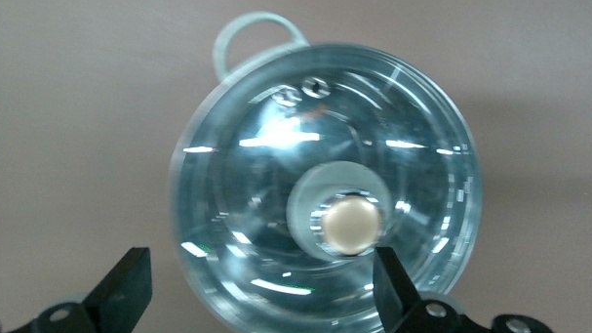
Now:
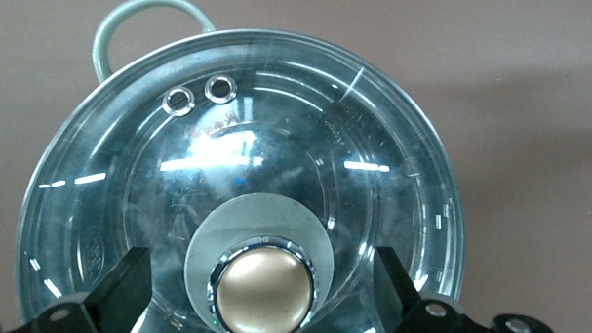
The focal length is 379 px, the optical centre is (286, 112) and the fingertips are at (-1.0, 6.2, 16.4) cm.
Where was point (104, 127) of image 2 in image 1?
[231, 109]
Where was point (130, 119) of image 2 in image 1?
[247, 104]
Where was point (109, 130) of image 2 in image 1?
[232, 114]
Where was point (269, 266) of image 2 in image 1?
[355, 204]
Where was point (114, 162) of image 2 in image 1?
[231, 137]
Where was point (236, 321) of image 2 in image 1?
[335, 241]
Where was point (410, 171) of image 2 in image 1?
[441, 153]
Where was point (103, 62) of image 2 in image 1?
[225, 62]
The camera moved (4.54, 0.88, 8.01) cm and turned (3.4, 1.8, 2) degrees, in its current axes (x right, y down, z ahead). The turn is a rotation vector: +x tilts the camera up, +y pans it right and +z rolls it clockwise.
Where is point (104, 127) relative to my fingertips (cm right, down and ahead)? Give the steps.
Match in image 1: (231, 109)
Lens distortion: small
Corrected for the turn = (231, 109) rotated by (-3.4, -1.8, -2) degrees = (219, 134)
Disparity in x = 219 - 104 = 115 px
Pixels from centre = 219 - 286 = -67 px
Depth = (focal length · move right - pixels from centre · move ahead) / disparity = (379 · 4.54 - (-67) · 8.01) / 115 = (1720.66 - (-536.67)) / 115 = 2257.33 / 115 = 19.6 cm
Right of the camera = (x - centre x) · depth / focal length = (104 - 286) · 19.6 / 379 = -9.4 cm
Down from the camera = (y - centre y) · depth / focal length = (127 - 112) · 19.6 / 379 = 0.8 cm
Offset = (right, down, depth) - fingertips = (-9.4, 0.8, 19.6) - (-1.0, 6.2, 16.4) = (-8.4, -5.4, 3.2) cm
Between the fingers? no
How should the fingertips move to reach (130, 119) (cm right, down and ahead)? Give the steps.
Match in image 1: (247, 104)
Lens distortion: small
Corrected for the turn = (247, 104) rotated by (-3.4, -1.8, -2) degrees = (235, 128)
Disparity in x = 235 - 130 = 105 px
Pixels from centre = 235 - 286 = -51 px
Depth = (focal length · move right - pixels from centre · move ahead) / disparity = (379 · 4.54 - (-51) · 8.01) / 105 = (1720.66 - (-408.51)) / 105 = 2129.17 / 105 = 20.3 cm
Right of the camera = (x - centre x) · depth / focal length = (130 - 286) · 20.3 / 379 = -8.4 cm
Down from the camera = (y - centre y) · depth / focal length = (119 - 112) · 20.3 / 379 = 0.4 cm
Offset = (right, down, depth) - fingertips = (-8.4, 0.4, 20.3) - (-1.0, 6.2, 16.4) = (-7.4, -5.8, 3.9) cm
Between the fingers? no
